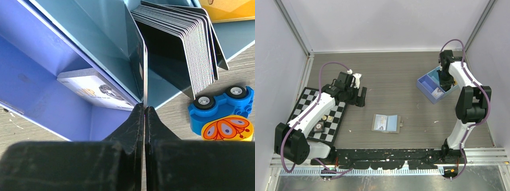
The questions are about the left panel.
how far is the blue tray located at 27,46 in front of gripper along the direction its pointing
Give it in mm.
64 millimetres
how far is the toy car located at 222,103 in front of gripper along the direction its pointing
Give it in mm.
67 millimetres
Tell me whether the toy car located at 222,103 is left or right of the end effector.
right
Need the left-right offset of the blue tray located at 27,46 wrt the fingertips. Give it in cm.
11 centimetres left
